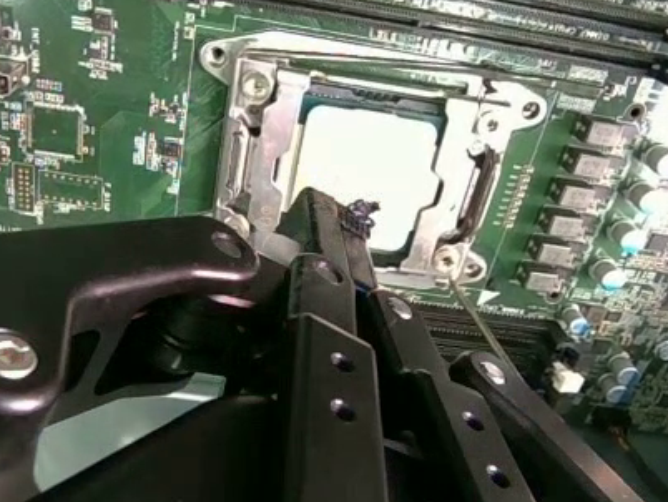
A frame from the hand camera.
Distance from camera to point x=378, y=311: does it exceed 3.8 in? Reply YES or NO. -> YES
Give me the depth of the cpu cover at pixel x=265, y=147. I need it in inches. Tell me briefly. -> 7.6 in, roughly.
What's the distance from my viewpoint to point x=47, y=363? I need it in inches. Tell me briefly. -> Close to 2.8 in.
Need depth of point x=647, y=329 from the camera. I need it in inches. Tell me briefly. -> 9.7 in, roughly.
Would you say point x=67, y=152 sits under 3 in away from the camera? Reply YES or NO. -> NO
